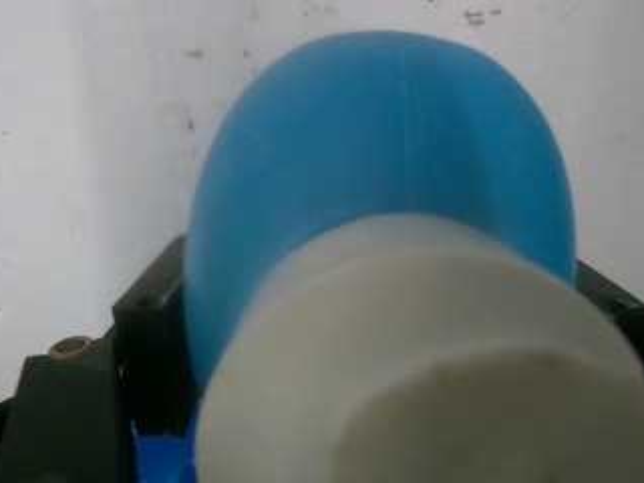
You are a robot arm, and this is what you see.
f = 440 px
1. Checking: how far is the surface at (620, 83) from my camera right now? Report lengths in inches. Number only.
7.8
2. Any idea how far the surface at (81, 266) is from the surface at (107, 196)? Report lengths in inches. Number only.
1.6
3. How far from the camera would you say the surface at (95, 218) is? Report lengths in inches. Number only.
8.5
